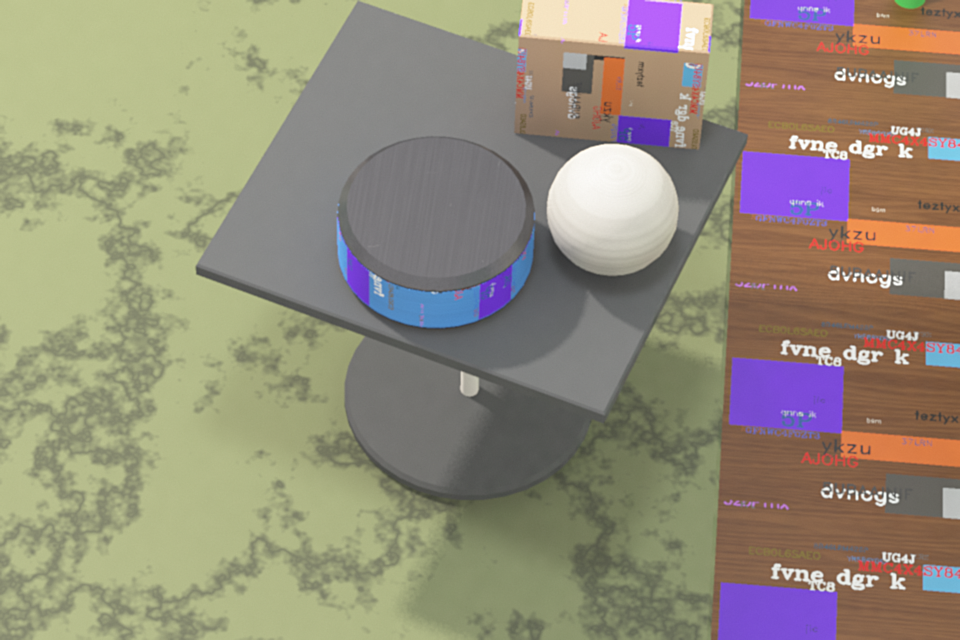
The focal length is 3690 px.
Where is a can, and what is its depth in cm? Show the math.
Position in the image: (435, 232)
Edges: (338, 232), (533, 232)
Size in pixels = 533 - 338 = 195 px
True size ~ 8.3 cm
Distance = focal length * true size / size in pixels = 3690 * 8.3 / 195 = 157.1 cm
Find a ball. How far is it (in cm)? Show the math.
Position in the image: (612, 209)
Edges: (573, 157), (651, 261)
Size in pixels = sqrt((651 - 573)**2 + (261 - 157)**2) = 130 px
True size ~ 5.6 cm
Distance = focal length * true size / size in pixels = 3690 * 5.6 / 130 = 159.0 cm
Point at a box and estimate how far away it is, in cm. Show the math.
Position in the image: (613, 70)
Edges: (518, 60), (706, 76)
Size in pixels = sqrt((706 - 518)**2 + (76 - 60)**2) = 189 px
True size ~ 8.2 cm
Distance = focal length * true size / size in pixels = 3690 * 8.2 / 189 = 160.1 cm
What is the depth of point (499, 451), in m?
1.727
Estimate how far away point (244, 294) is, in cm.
178.9
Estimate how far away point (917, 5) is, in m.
3.130
